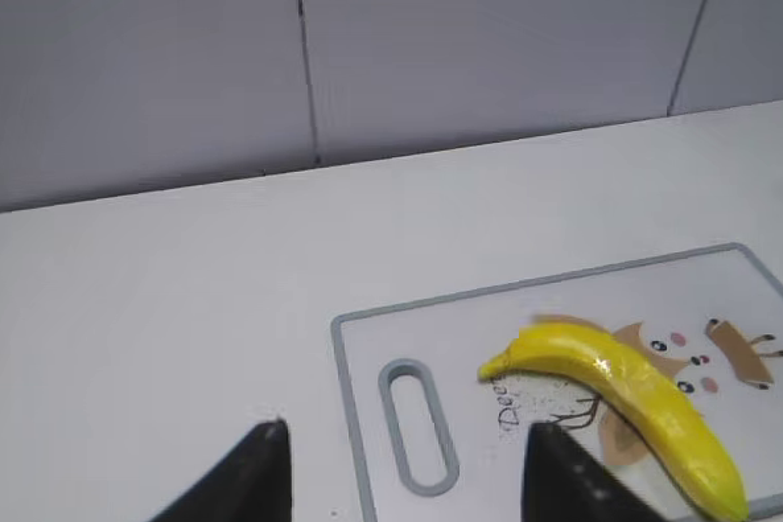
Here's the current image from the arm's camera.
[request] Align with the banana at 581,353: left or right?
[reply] right
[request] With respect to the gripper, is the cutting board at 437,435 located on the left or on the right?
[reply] right
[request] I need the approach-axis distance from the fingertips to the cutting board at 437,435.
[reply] about 28.8 centimeters
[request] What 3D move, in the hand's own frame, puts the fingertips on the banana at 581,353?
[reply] right 12.6 centimeters, down 12.3 centimeters, forward 31.2 centimeters
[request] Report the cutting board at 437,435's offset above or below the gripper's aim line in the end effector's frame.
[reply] down 17.4 centimeters
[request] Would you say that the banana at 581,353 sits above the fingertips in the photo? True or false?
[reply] true
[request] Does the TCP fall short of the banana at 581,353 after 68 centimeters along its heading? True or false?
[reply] false
